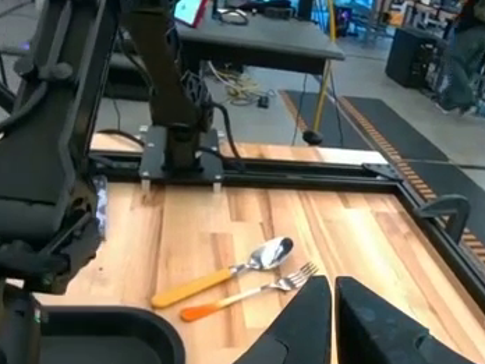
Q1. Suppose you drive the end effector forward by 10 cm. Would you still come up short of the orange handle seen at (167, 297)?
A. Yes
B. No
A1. A

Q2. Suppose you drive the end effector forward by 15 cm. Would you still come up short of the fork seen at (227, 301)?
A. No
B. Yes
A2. B

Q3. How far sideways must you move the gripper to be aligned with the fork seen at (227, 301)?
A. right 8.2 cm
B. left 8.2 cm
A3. B

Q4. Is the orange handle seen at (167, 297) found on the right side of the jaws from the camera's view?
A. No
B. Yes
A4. A

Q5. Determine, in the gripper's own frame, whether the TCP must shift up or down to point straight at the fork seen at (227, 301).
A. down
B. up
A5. A

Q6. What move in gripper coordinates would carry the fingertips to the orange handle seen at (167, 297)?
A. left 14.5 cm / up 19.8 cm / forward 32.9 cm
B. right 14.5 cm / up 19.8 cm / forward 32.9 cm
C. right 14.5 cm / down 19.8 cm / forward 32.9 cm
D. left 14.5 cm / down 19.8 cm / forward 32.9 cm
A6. D

